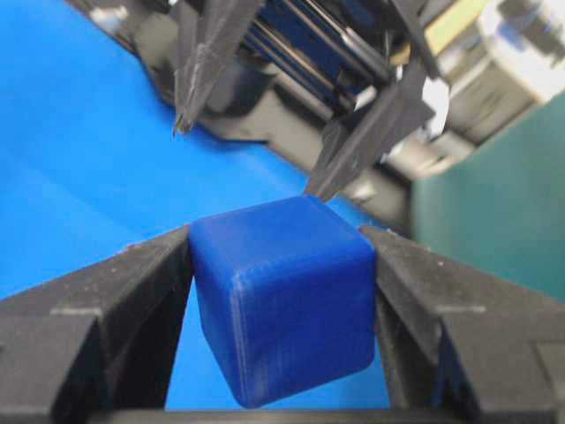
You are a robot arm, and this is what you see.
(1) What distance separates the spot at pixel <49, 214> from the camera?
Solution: about 48.9 centimeters
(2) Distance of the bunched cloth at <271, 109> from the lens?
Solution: no bunched cloth visible
